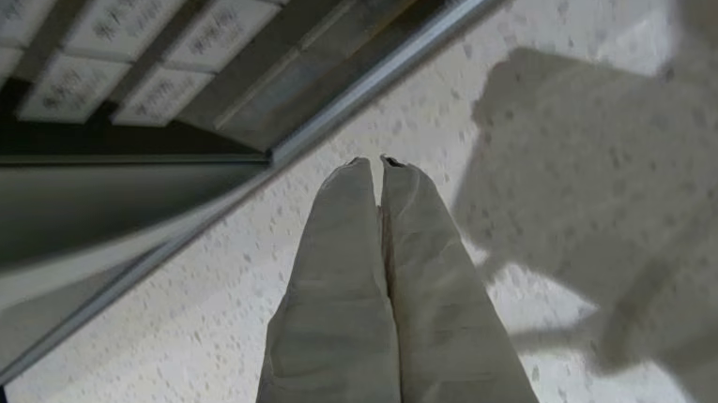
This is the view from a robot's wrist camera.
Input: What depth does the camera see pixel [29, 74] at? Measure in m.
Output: roughly 0.101 m
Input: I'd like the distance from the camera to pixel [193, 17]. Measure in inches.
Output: roughly 4.2 in
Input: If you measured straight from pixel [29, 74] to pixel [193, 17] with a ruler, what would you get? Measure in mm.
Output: roughly 30 mm
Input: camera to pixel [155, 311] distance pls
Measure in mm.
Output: roughly 281 mm
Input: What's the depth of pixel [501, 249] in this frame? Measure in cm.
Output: roughly 17.6 cm
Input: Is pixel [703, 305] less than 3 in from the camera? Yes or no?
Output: no
